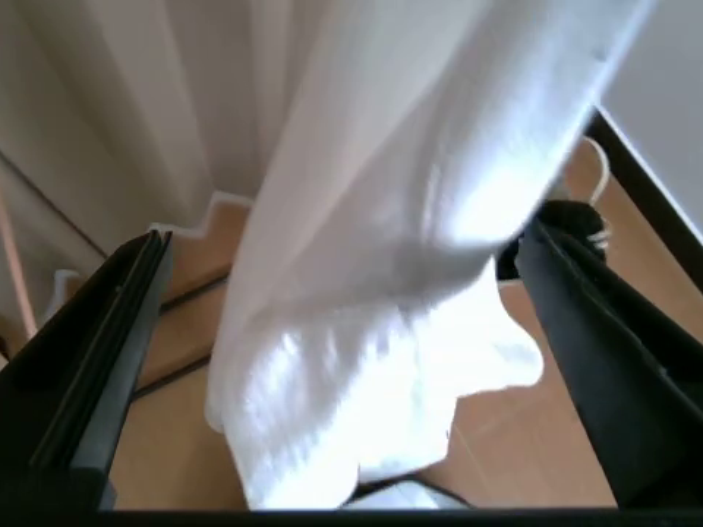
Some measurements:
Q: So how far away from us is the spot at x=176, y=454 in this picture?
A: That's 107.1 centimeters.
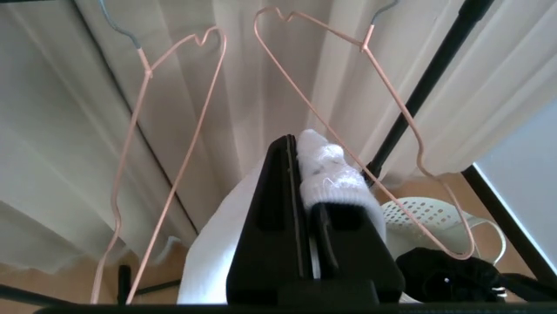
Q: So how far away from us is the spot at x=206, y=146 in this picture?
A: That's 82.1 centimeters.
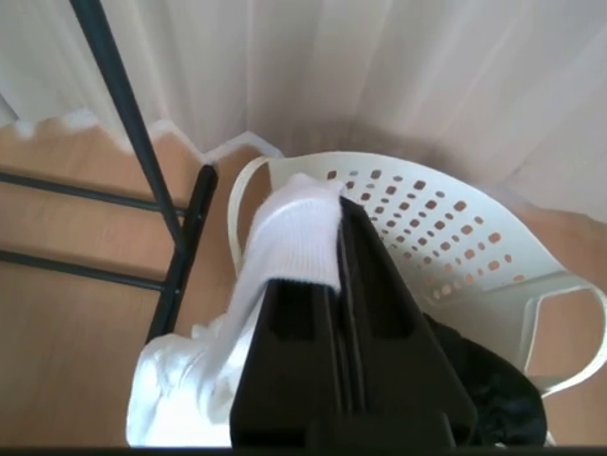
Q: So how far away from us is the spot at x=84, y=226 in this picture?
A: That's 87.2 centimeters.
